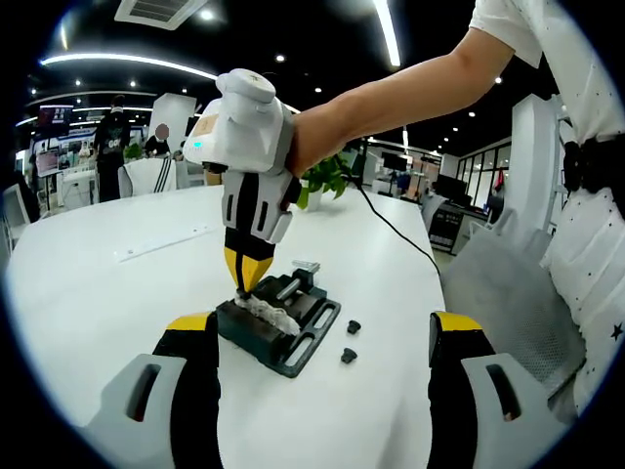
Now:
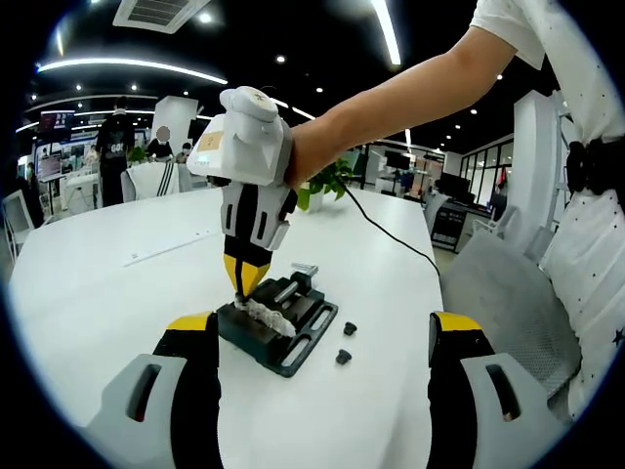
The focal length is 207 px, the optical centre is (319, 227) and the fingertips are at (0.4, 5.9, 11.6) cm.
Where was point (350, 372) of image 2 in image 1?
[354, 371]
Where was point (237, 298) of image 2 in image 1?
[238, 294]
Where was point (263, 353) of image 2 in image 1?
[265, 352]
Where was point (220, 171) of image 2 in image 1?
[215, 156]
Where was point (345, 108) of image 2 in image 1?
[350, 95]
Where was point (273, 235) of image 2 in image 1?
[275, 227]
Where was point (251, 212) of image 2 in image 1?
[252, 203]
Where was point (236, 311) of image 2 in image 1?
[237, 308]
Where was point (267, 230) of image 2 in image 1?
[267, 220]
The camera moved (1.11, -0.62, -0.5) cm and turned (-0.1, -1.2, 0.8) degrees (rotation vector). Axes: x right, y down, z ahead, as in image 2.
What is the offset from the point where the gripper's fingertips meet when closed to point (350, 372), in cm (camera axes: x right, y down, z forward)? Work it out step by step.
In image 1: (354, 371)
Lens distortion: too large to triangulate
Estimated depth ≈ 20.3 cm
Right of the camera ≈ 3.8 cm
Down from the camera ≈ 17.6 cm
Offset = (right, down, depth) − fingertips = (3.8, 17.6, 20.3) − (0.4, 5.9, 11.6) = (3.4, 11.7, 8.7) cm
Would closing now pinch that exact spot? no
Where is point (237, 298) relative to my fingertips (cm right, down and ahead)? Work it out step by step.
In image 1: (238, 294)
Lens distortion: small
Corrected for the turn = (238, 294) rotated by (0.1, 1.2, -0.8) degrees = (244, 294)
Parallax in x = 244 − 237 = 7 px, too small to triangulate
Estimated depth ≈ 22.6 cm
Right of the camera ≈ -9.9 cm
Down from the camera ≈ 8.6 cm
Offset = (right, down, depth) − fingertips = (-9.9, 8.6, 22.6) − (0.4, 5.9, 11.6) = (-10.3, 2.7, 11.0) cm
Would closing now pinch that exact spot? no
